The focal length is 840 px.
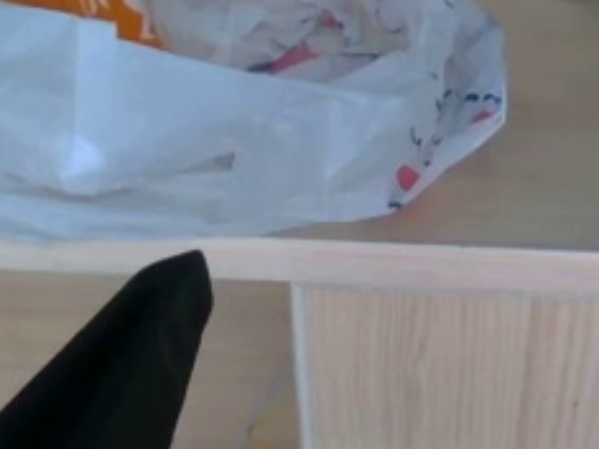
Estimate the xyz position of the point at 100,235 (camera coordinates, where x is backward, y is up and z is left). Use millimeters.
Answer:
(-284, -5, 62)

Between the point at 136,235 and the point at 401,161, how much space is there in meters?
0.088

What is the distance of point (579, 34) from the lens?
0.472 metres

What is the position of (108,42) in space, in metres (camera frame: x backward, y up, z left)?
(-0.255, 0.050, 0.052)

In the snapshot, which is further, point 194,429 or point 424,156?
point 194,429

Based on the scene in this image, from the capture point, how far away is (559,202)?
306 mm

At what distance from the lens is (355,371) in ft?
1.083

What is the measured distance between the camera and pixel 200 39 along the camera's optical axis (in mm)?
455

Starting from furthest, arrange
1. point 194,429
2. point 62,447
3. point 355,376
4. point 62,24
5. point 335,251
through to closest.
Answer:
point 194,429 → point 355,376 → point 335,251 → point 62,24 → point 62,447

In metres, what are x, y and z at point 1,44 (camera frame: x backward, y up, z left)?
(-0.262, 0.050, 0.082)

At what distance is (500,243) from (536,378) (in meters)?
0.067

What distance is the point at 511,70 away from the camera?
1.396 feet

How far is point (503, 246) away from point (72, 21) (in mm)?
148

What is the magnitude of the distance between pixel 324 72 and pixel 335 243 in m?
0.146

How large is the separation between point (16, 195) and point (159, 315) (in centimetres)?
18.2

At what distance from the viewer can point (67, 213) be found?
28.2 centimetres

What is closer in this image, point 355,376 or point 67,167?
point 67,167

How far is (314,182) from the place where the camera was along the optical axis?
0.873 feet

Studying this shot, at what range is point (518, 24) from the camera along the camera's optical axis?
1.608ft

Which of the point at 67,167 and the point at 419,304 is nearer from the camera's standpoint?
the point at 67,167

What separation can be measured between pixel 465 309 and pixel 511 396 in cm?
5.0

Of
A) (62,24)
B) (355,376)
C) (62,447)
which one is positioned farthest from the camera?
(355,376)

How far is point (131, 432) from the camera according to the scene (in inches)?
4.10
